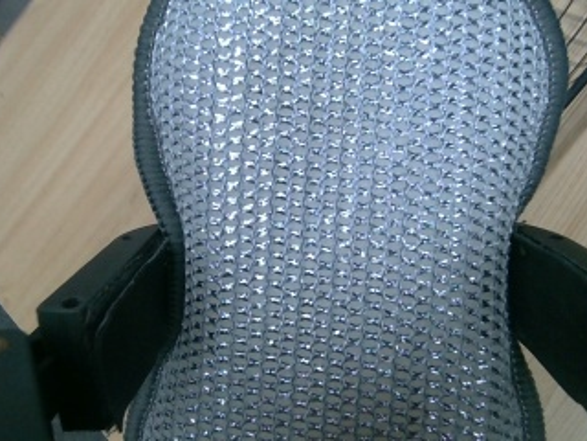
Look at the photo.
> Give the depth of the point at 571,103 relative to the camera. (Unit: inches)
About 8.9 in.
> The point at 411,372 is how far from the camera, in inches?
About 3.2 in.
> Range to the point at 105,149, in inches?
About 12.1 in.
> Where along the depth axis is the point at 373,350, counting from the camera, in inches?
About 3.2 in.
> What's the z-distance of the point at 540,138 from the camera, in inches?
About 3.2 in.
